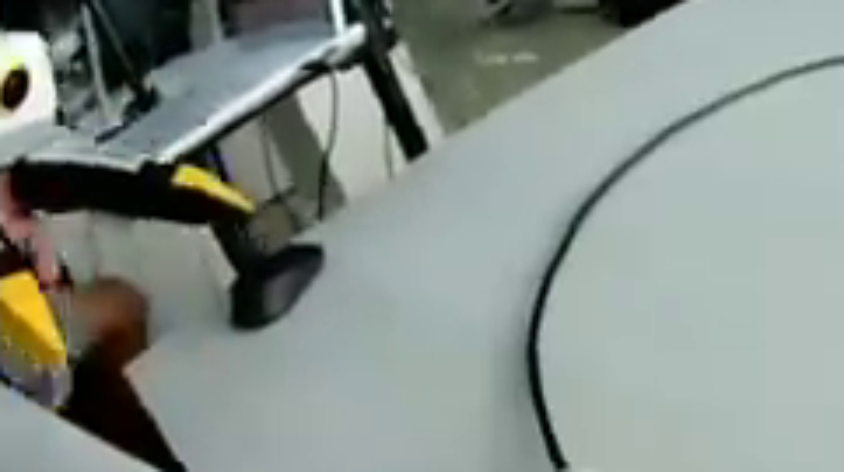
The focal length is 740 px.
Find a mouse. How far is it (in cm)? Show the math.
Pixel: (271, 284)
Edge pixels: (232, 322), (308, 245)
Apparent span = √((308 − 232)² + (322 − 245)²) = 108 px
True span ≈ 8.7 cm
Depth = focal length × true span ÷ apparent span = 740 × 8.7 ÷ 108 = 59.6 cm
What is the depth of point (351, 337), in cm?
50.2
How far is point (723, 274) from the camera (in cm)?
42.8
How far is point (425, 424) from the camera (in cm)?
40.4
